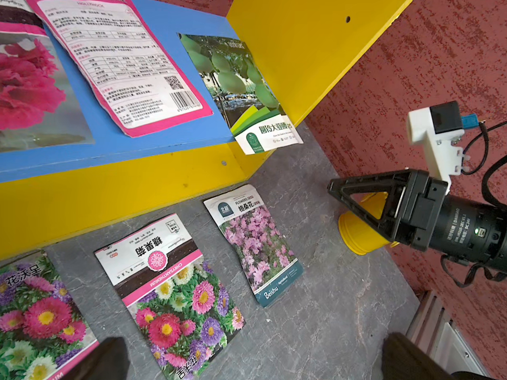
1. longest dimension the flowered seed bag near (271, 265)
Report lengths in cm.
My estimate is 17.1 cm.
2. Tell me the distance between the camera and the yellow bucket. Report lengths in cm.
It's 53.3 cm away.
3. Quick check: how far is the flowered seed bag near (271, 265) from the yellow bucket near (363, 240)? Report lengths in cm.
~22.5 cm
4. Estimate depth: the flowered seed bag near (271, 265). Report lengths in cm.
Roughly 41.8 cm from the viewpoint.
